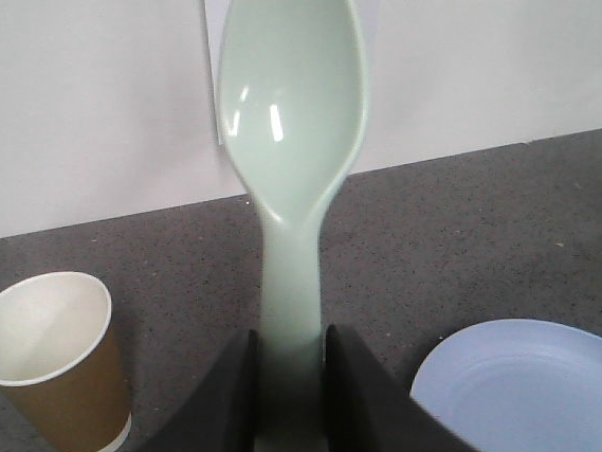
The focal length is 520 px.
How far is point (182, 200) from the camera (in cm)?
63.2
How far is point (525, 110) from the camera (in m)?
0.69
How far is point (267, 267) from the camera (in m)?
0.12
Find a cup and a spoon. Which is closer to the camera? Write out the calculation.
Cup: at (40, 341), depth ≈ 38.4 cm
Spoon: at (292, 78), depth ≈ 13.1 cm
Comparison: 13.1 < 38.4
Answer: spoon
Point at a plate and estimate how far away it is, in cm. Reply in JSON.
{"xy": [541, 394], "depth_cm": 41.9}
